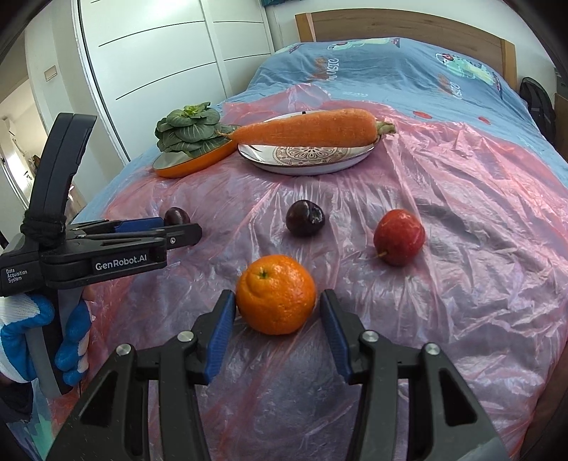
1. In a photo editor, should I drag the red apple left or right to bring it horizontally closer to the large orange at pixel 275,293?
left
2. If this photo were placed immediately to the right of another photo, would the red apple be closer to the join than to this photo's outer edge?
no
